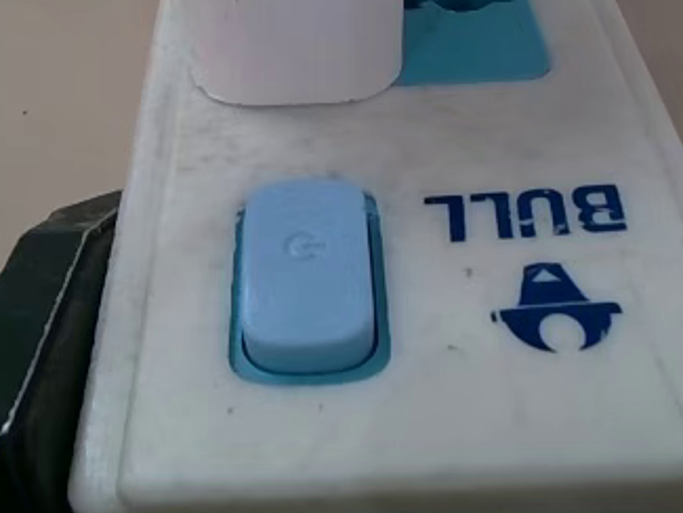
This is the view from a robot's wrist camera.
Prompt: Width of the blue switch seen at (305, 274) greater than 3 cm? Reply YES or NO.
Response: NO

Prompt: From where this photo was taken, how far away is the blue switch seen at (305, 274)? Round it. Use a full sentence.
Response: From the lens, the blue switch seen at (305, 274) is about 0.07 m away.

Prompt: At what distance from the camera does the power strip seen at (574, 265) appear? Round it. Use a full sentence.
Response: The distance from the camera to the power strip seen at (574, 265) is 0.07 m.

